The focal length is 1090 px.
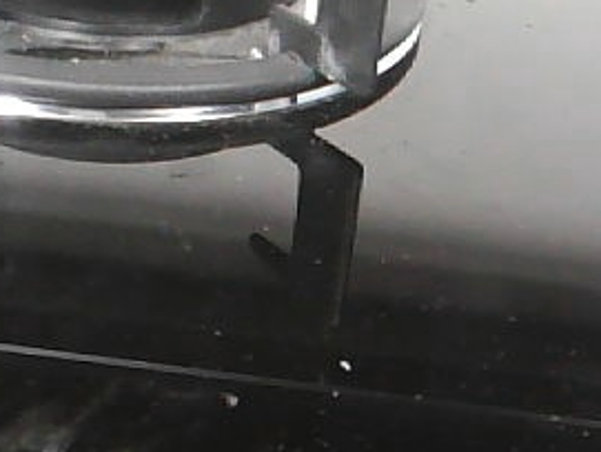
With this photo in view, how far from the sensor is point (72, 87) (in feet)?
0.837

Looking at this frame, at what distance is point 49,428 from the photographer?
0.179 metres

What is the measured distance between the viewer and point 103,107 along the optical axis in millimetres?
257

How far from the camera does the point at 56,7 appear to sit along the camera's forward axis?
28.1 cm

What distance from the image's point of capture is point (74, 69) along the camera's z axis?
26.1 centimetres

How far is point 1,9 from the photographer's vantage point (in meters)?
0.282

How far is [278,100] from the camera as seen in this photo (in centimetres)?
26.8
